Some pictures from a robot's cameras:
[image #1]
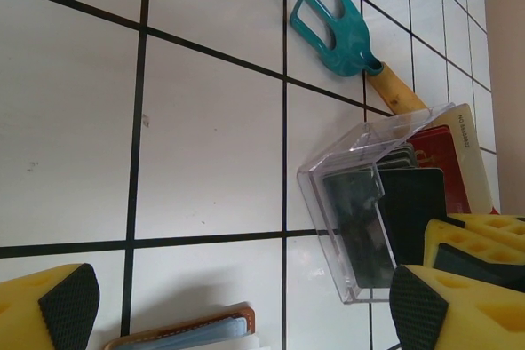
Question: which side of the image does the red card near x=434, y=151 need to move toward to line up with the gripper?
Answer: Left.

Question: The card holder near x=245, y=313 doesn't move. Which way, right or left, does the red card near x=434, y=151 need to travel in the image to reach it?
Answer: Left.

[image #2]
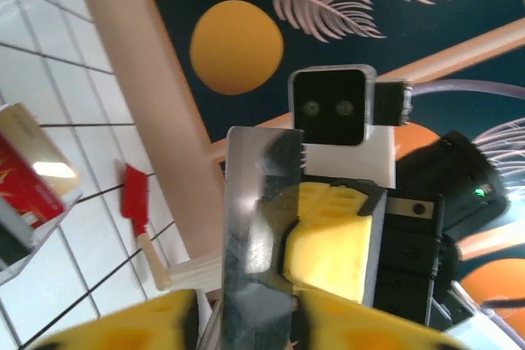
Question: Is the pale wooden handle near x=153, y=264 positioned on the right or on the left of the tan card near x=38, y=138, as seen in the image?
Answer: Right.

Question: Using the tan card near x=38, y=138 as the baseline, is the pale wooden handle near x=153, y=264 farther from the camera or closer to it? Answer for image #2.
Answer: Farther.

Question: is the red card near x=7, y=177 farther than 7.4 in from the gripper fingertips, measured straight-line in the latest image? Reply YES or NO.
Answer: YES.

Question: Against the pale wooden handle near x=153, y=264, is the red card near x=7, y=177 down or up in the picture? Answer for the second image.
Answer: Up.

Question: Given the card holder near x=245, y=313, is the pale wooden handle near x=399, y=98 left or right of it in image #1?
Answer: Right.

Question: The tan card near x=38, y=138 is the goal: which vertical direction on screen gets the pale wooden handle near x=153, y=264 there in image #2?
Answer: Up.

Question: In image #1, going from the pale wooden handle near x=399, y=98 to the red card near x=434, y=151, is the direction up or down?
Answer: Down.

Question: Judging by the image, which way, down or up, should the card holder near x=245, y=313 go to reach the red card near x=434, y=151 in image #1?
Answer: Up.

